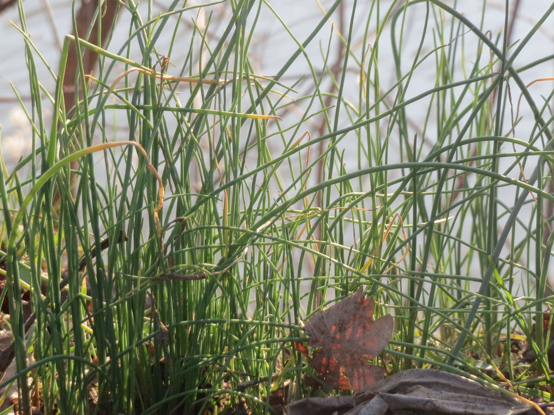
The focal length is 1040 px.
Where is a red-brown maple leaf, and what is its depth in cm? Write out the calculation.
Position in the image: (349, 342)
Endpoints: (343, 389), (357, 291)
Size in the image = √((357 − 343)² + (389 − 291)²) = 99 px
True size ≈ 5.0 cm
Distance from the camera = focal length × true size ÷ size in the image = 1040 × 5.0 ÷ 99 = 52.5 cm
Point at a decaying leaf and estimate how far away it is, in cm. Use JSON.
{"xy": [413, 405], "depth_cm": 50.0}
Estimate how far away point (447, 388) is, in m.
0.511
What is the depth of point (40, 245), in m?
0.512
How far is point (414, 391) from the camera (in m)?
0.510
